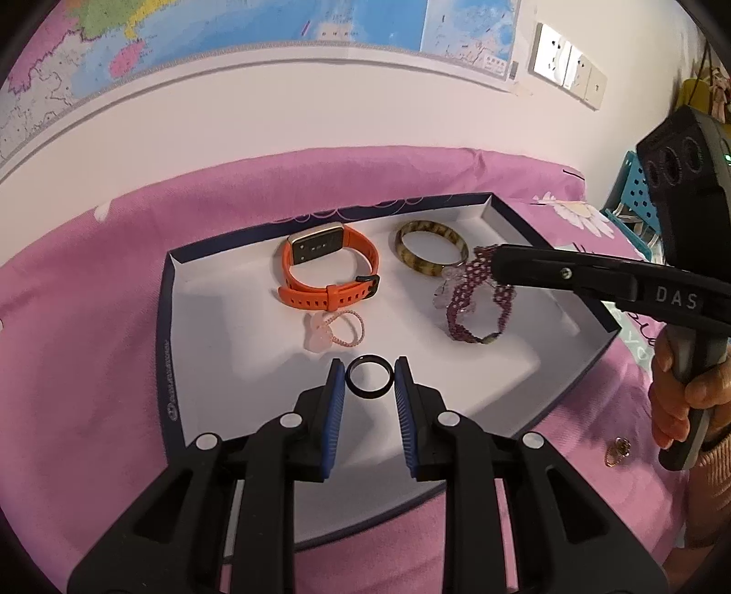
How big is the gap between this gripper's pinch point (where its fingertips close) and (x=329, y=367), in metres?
0.03

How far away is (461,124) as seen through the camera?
0.29 m

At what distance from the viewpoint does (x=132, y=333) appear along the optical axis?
0.15 m

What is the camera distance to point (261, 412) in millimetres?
130

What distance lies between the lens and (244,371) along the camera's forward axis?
0.470 ft

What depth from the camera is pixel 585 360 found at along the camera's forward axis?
0.17m

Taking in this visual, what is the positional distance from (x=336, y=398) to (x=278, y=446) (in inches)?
1.27

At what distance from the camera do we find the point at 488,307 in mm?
192

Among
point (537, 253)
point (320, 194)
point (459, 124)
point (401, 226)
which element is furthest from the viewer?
point (459, 124)

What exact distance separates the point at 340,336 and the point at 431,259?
10.1 centimetres

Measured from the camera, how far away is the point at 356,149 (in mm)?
262

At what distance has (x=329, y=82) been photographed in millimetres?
204

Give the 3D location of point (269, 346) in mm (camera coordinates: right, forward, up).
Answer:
(-58, 156, -30)

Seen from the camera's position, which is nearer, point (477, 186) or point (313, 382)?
point (313, 382)

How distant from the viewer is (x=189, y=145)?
0.19 metres

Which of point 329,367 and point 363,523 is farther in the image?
point 329,367

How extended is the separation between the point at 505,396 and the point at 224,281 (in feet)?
0.66

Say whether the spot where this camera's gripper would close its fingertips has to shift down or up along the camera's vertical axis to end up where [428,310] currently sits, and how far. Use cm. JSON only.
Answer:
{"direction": "up", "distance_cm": 2.4}

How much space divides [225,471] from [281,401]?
0.08m

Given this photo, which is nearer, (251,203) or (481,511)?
(481,511)

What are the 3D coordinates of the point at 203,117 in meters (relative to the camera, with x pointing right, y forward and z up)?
(-0.146, 0.180, 0.157)

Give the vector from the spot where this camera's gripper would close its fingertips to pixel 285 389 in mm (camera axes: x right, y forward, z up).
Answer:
(-44, 10, -16)

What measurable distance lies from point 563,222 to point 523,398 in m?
0.29

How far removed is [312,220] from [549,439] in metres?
0.22

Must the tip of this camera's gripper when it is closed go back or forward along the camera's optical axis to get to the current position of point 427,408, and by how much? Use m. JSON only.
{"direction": "back", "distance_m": 0.044}

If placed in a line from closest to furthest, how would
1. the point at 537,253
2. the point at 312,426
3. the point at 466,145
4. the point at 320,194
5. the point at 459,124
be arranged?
the point at 312,426, the point at 537,253, the point at 320,194, the point at 459,124, the point at 466,145

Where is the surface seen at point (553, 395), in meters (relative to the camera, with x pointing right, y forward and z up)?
(0.125, 0.151, -0.068)
